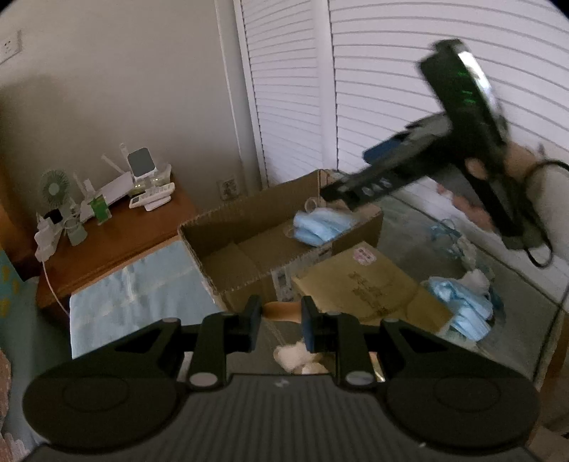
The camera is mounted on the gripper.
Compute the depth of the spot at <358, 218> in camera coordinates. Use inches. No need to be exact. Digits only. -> 14
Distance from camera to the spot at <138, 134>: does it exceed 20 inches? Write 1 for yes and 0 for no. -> 1
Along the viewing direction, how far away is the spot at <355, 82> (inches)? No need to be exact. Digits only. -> 16
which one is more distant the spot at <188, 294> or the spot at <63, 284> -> spot at <63, 284>
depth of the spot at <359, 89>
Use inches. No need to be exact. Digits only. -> 16
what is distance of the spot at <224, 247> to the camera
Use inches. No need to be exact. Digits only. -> 14
